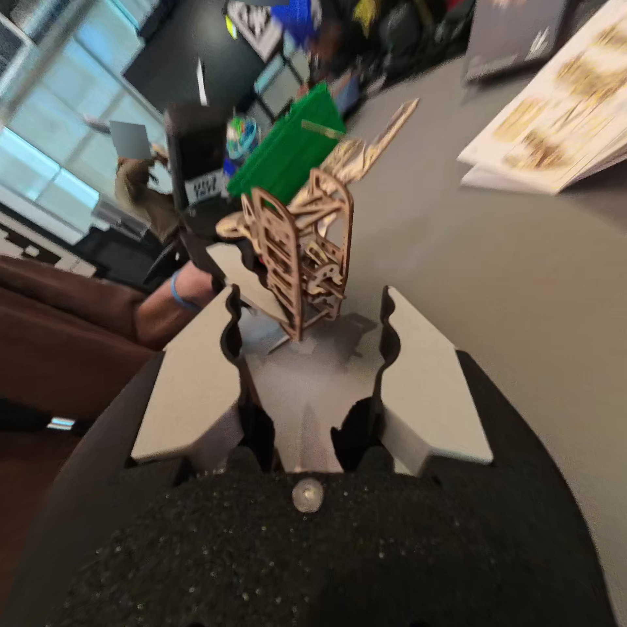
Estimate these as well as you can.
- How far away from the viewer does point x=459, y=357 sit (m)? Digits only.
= 0.087
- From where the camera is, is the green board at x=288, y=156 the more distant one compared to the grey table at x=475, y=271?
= yes
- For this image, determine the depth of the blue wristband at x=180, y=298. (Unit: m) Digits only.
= 0.356
